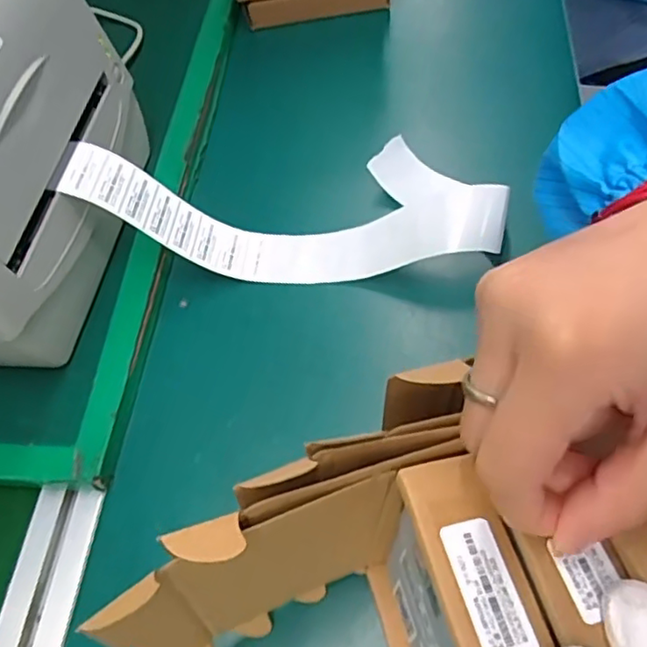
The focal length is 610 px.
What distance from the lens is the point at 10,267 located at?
0.33m

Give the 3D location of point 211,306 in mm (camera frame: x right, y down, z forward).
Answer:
(-76, -12, 417)

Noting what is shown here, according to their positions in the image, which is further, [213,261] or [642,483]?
[213,261]

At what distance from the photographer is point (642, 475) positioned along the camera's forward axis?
0.529ft

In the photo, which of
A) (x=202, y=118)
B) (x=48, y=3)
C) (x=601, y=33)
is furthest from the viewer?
(x=601, y=33)

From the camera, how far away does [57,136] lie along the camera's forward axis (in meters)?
0.36

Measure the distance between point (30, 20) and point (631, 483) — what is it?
0.37 meters

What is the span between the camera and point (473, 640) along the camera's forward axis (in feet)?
0.57

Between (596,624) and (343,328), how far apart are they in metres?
0.26

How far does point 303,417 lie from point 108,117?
0.791 ft

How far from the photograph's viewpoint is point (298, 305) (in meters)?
0.42

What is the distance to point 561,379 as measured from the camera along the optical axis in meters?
0.14

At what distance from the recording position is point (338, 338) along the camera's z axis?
41.6 cm

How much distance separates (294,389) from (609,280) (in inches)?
11.41

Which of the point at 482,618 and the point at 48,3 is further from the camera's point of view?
the point at 48,3

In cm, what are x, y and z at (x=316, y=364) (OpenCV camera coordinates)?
(-0.5, 2.8, 42.0)

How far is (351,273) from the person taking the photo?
405 millimetres

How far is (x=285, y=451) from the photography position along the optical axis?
414 mm

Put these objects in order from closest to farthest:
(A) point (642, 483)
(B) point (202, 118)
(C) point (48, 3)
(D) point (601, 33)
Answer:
(A) point (642, 483)
(C) point (48, 3)
(B) point (202, 118)
(D) point (601, 33)

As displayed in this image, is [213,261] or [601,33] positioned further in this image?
[601,33]

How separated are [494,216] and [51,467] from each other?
0.977 feet

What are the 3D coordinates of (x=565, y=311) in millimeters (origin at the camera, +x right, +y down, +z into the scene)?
(58, -3, 147)

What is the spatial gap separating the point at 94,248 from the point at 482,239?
0.798 feet
